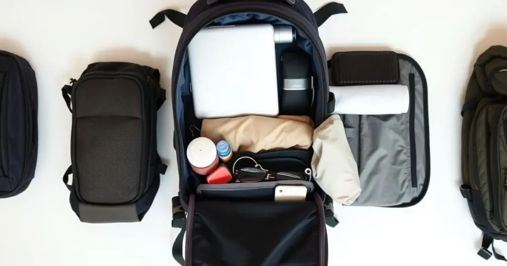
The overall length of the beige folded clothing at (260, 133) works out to 23.8 centimetres.
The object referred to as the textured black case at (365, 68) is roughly 15.7 centimetres long.
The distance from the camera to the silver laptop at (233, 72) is 119.6 centimetres.
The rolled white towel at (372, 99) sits 125.6 centimetres from the camera.
